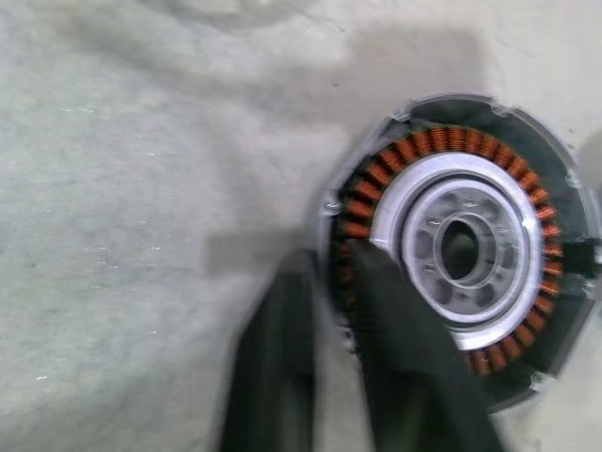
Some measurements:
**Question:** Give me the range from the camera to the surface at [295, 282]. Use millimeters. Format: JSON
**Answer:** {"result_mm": 79}

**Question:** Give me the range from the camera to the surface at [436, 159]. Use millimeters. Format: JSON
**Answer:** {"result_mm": 110}

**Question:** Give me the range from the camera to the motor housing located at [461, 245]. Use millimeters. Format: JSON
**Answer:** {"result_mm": 114}

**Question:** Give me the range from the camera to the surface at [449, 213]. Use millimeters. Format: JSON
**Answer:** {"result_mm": 112}

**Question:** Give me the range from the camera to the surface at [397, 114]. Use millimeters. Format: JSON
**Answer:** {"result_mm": 116}

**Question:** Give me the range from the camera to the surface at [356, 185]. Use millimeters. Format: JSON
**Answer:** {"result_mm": 108}

